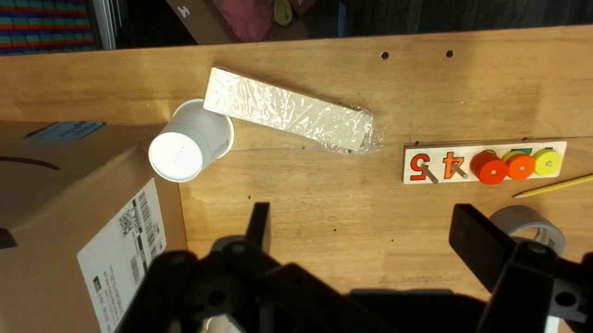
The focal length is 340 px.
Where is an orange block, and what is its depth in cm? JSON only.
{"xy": [520, 166], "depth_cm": 46.3}
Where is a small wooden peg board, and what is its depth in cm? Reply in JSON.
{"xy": [438, 175], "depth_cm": 49.0}
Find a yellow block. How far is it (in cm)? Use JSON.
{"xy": [549, 163], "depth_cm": 47.4}
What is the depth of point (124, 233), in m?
0.378
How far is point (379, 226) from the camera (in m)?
0.526
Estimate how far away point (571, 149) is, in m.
0.470
